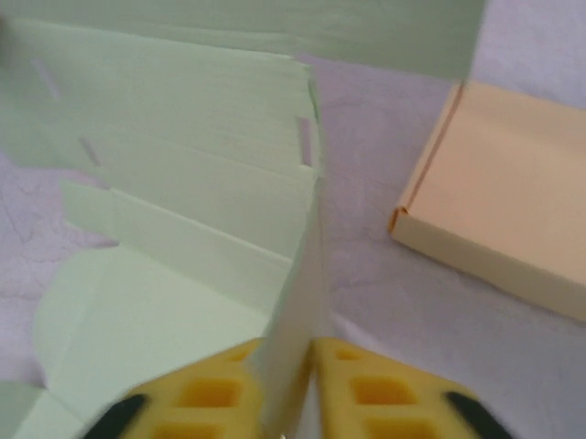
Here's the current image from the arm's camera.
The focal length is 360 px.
**Give me the depth of the surface at (465, 159). (in m)**
The surface at (465, 159) sits 0.200 metres from the camera.

**Give me the depth of the surface at (19, 179). (in m)**
The surface at (19, 179) sits 0.302 metres from the camera.

**Give me the depth of the surface at (326, 227). (in m)**
The surface at (326, 227) sits 0.240 metres from the camera.

**Give me the depth of the surface at (437, 360). (in m)**
The surface at (437, 360) sits 0.201 metres from the camera.

**Give me the depth of the surface at (556, 162). (in m)**
The surface at (556, 162) sits 0.191 metres from the camera.

**Give me the depth of the surface at (146, 175). (in m)**
The surface at (146, 175) sits 0.192 metres from the camera.

**Tell me how far into the scene the surface at (129, 398) sits, measured from the camera. (in m)**
Along the camera's viewing axis, the surface at (129, 398) is 0.063 metres out.

